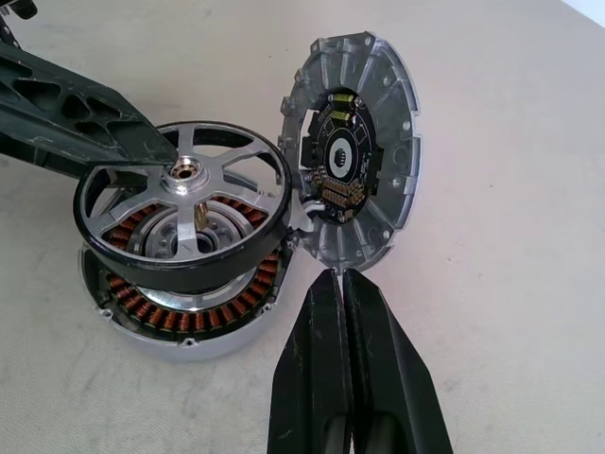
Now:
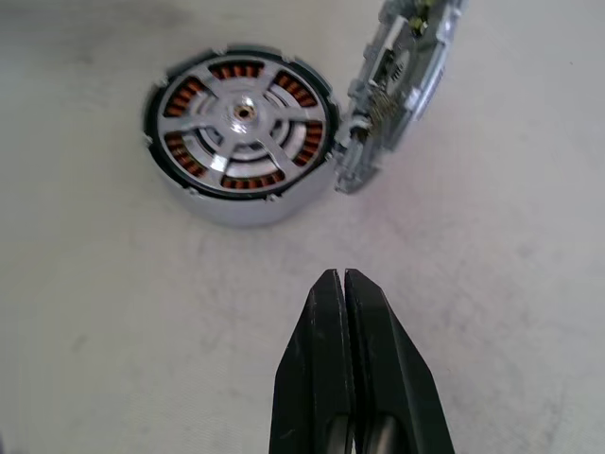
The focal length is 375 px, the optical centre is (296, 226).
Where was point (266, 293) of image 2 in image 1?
[152, 439]
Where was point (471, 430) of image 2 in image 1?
out of view
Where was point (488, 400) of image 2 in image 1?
out of view
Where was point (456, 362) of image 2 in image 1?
out of view
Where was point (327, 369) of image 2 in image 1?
on the gripper
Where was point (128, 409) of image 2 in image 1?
out of view
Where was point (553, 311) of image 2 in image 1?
out of view
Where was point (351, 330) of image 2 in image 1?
on the gripper
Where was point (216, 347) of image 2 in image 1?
out of view
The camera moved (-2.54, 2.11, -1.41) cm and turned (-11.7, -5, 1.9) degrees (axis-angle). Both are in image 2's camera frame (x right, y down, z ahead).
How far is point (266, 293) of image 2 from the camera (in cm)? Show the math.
Same point in image 1: (152, 439)
Lens distortion: small
Without the rotation = (152, 439) rotated by (11.7, 5, -1.9) degrees = (204, 346)
Shift in x = 204 - 266 = -62 px
Pixels from centre = 204 - 296 = -92 px
Depth = (focal length · move right - pixels from centre · move ahead) / shift = (375 · (-2.54) - (-92) · (-1.41)) / (-62) = (-952.5 - 129.72) / (-62) = -1082.22 / (-62) = 17.5 cm
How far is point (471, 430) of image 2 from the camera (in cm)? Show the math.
Same point in image 1: out of view, so can't triangulate
Depth by eye ≈ 15.4 cm
